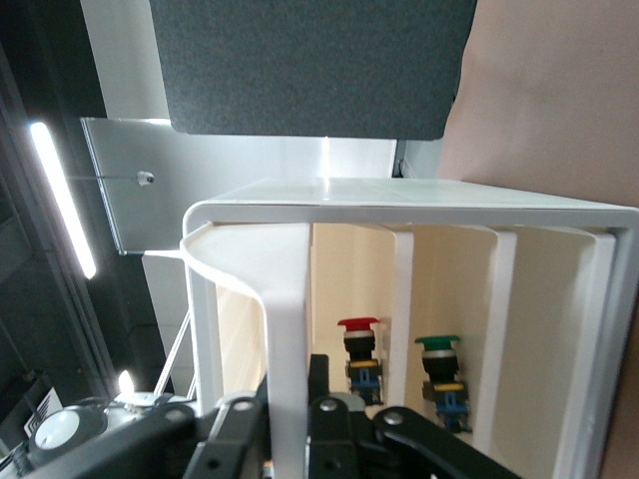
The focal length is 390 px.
Of point [483, 463] and point [576, 370], nearest the camera position is point [483, 463].
The distance between the camera and point [339, 187] comes out to 35.5 centimetres.
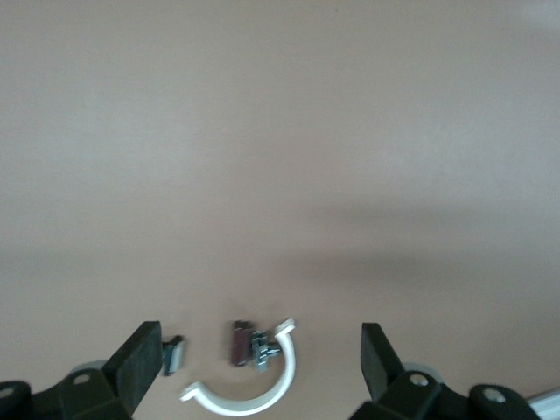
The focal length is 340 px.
The distance between the camera and point [507, 240] comes out to 53.8 centimetres.
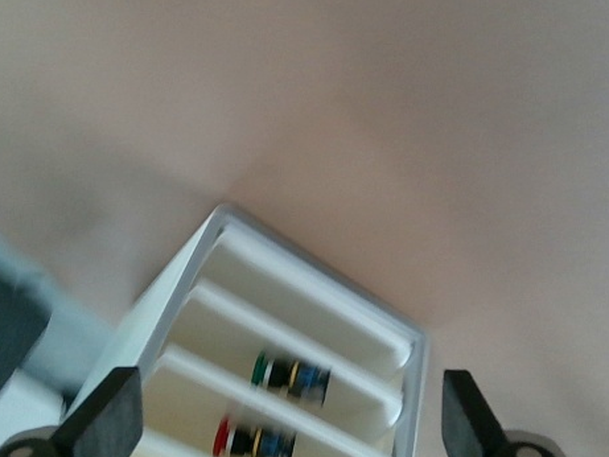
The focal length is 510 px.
The distance between the camera and point [82, 419] comes out to 12.4 centimetres.
